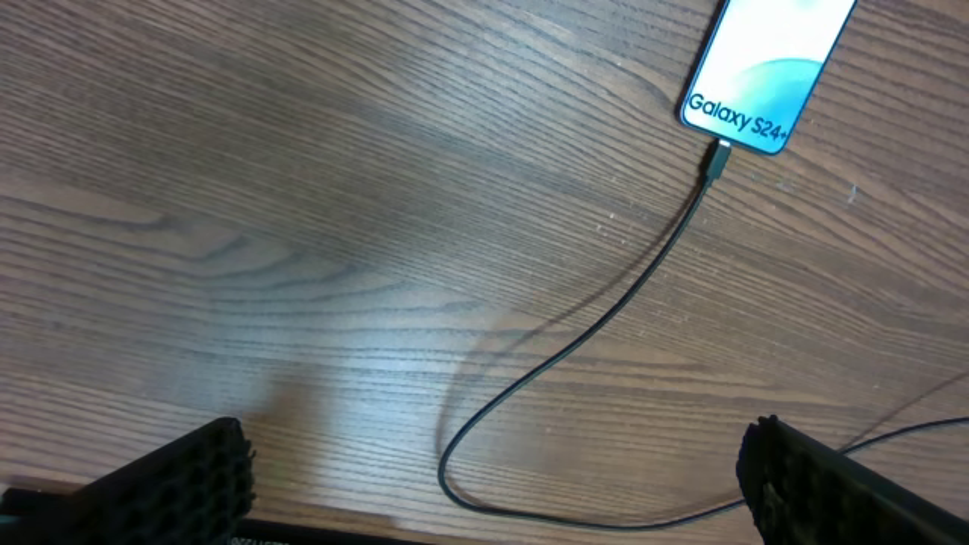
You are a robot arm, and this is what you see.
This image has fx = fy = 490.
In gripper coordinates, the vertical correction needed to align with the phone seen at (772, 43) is 0.068m up.
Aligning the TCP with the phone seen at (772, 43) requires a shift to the right.
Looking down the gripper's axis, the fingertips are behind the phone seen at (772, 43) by 0.231m.
